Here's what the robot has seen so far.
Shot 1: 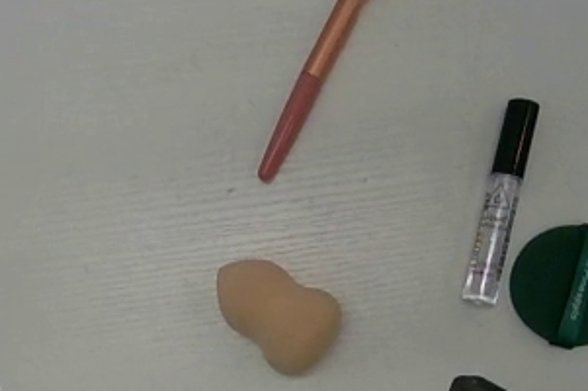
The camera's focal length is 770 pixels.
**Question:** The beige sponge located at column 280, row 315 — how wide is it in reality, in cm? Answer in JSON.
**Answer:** {"value_cm": 3.2}

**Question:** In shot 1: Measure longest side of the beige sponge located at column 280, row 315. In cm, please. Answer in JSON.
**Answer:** {"value_cm": 5.4}

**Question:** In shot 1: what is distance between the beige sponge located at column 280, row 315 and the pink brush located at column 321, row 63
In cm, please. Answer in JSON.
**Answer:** {"value_cm": 11.6}

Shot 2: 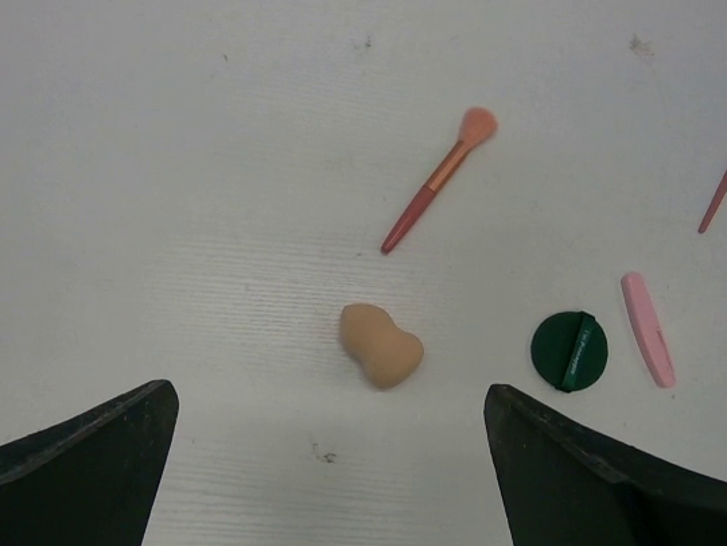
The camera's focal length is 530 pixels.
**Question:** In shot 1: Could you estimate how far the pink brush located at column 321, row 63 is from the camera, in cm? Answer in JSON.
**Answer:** {"value_cm": 33.6}

